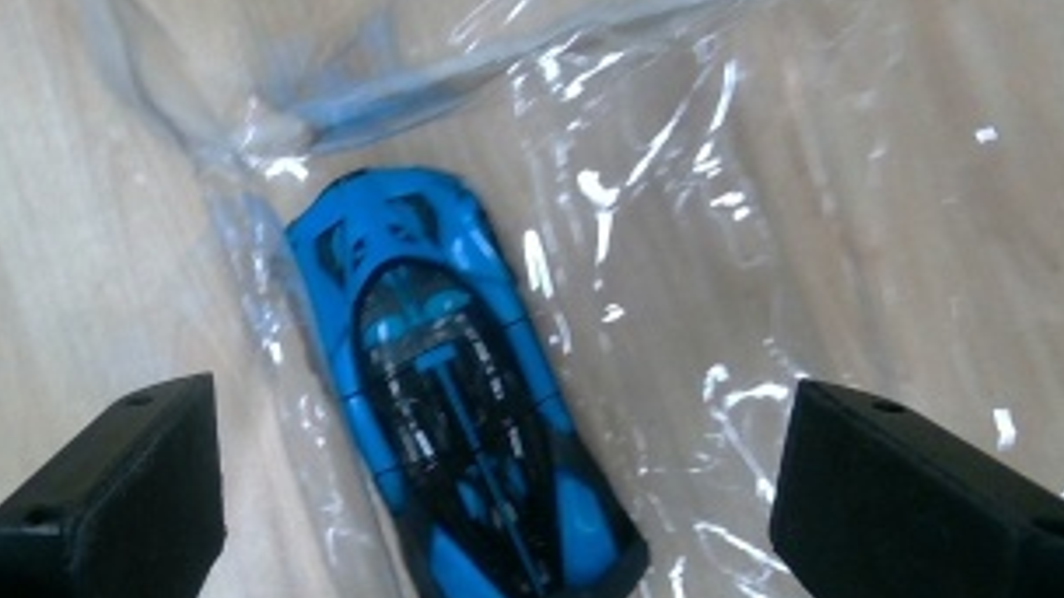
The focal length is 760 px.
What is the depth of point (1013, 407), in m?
0.262
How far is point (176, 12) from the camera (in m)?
0.247
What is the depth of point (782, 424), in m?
0.258
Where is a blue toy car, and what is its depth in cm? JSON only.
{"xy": [463, 403], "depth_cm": 22.4}
